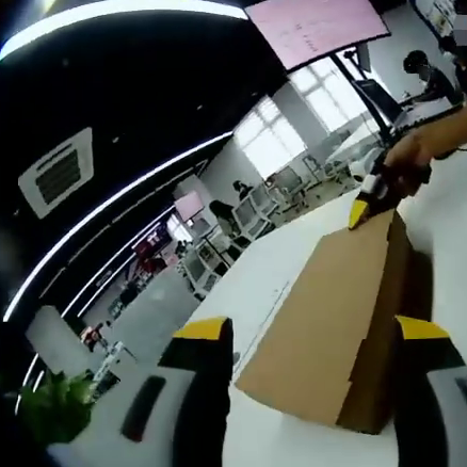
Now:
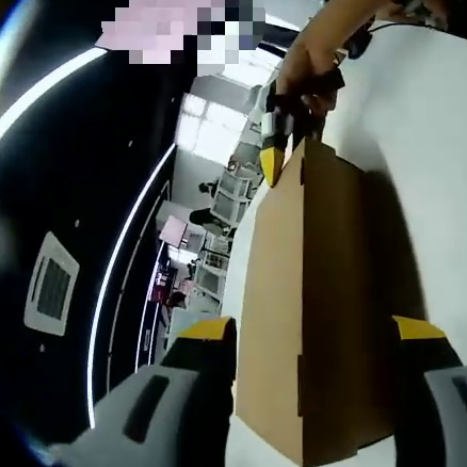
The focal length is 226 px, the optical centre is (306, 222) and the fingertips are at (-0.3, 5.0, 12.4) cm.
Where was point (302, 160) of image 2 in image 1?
[390, 224]
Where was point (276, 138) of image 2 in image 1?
[370, 196]
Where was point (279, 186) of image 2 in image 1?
[359, 231]
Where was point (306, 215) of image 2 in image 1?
[388, 261]
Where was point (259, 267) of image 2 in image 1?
[309, 282]
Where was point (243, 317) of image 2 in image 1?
[276, 317]
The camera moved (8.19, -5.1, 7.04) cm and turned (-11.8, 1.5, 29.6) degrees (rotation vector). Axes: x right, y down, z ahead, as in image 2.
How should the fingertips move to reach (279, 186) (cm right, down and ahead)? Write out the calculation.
Match in image 1: (359, 231)
Lens distortion: small
With the camera's turn undone = (359, 231) rotated by (11.8, -1.5, -29.6) degrees = (340, 160)
Shift in x = 340 - 279 = 61 px
Pixels from centre = 340 - 306 = 34 px
Depth = (focal length * move right - pixels from centre * move ahead) / shift = (226 * 8.19 - 34 * 7.04) / 61 = (1850.94 - 239.36) / 61 = 1611.58 / 61 = 26.4 cm
Right of the camera = (x - centre x) * depth / focal length = (279 - 306) * 26.4 / 226 = -3.2 cm
Down from the camera = (y - centre y) * depth / focal length = (186 - 222) * 26.4 / 226 = -4.2 cm
Offset = (right, down, depth) - fingertips = (-3.2, -4.2, 26.4) - (-0.3, 5.0, 12.4) = (-2.9, -9.2, 14.0) cm
Between the fingers? no
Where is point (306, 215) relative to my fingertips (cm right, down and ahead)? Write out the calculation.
Match in image 1: (388, 261)
Lens distortion: too large to triangulate
Estimated depth ~ 18.0 cm
Right of the camera = (x - centre x) * depth / focal length = (306 - 306) * 18.0 / 226 = 0.0 cm
Down from the camera = (y - centre y) * depth / focal length = (215 - 222) * 18.0 / 226 = -0.6 cm
Offset = (right, down, depth) - fingertips = (0.0, -0.6, 18.0) - (-0.3, 5.0, 12.4) = (0.3, -5.6, 5.6) cm
Between the fingers? no
